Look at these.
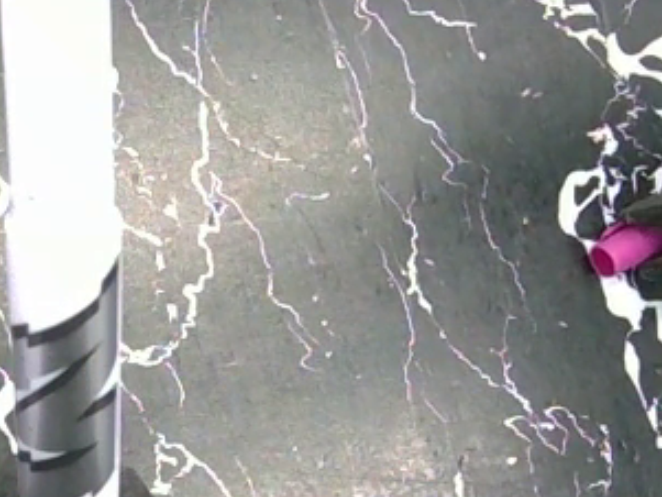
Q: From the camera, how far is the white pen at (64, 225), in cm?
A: 7.8 centimetres
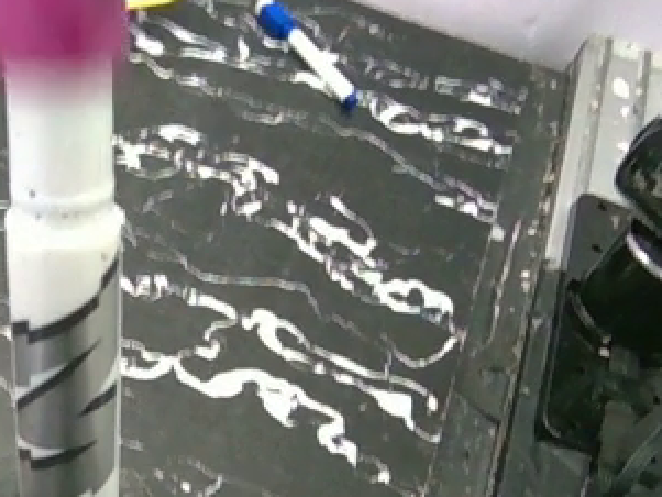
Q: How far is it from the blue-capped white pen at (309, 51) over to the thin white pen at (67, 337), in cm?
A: 61.4 centimetres
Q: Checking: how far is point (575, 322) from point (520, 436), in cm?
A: 8.4 centimetres
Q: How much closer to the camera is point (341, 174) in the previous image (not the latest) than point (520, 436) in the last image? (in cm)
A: 21.1 centimetres
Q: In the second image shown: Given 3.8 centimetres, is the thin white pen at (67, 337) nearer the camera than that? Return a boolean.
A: false
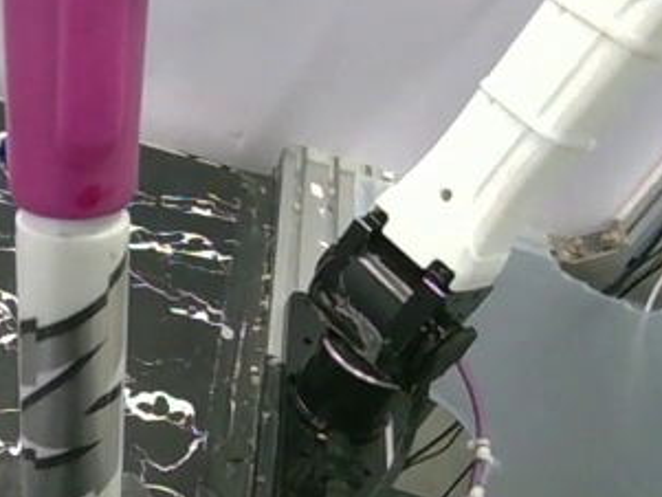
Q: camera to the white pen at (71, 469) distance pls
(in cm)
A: 8.8 centimetres
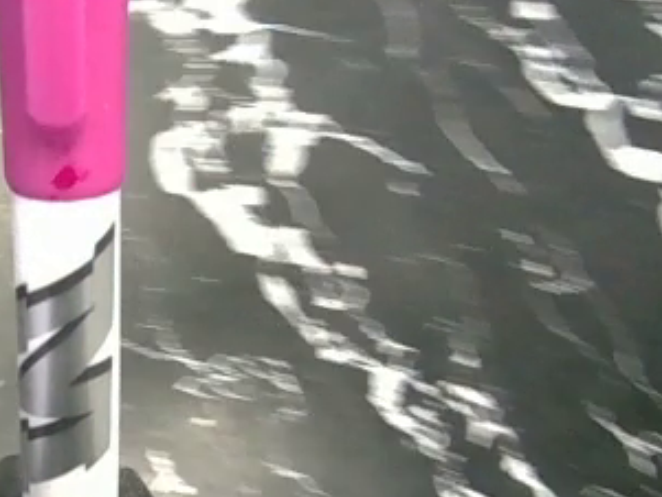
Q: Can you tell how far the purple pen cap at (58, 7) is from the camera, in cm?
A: 6.9 centimetres
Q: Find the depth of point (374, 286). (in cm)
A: 32.8 centimetres
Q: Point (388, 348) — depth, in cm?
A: 32.6 centimetres
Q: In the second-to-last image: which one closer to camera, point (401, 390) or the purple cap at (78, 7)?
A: the purple cap at (78, 7)
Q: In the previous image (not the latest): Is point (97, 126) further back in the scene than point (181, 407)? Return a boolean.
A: false
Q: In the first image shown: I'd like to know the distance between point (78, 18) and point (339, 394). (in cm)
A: 22.5 centimetres
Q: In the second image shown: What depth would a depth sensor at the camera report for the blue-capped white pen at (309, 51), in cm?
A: 67.8 centimetres
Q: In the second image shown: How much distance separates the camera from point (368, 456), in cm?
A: 46.7 centimetres
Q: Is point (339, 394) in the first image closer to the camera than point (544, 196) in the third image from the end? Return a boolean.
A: true
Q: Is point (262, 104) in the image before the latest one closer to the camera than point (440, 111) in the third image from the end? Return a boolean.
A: false
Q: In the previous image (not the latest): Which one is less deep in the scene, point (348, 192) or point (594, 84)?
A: point (594, 84)
